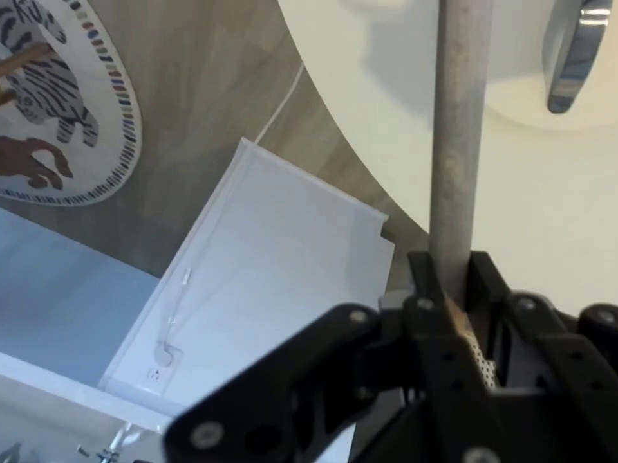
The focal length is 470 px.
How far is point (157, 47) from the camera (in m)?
1.416
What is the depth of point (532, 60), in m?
0.407
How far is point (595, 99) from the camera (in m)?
0.419
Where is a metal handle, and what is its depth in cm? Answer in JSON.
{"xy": [584, 29], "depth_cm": 35.1}
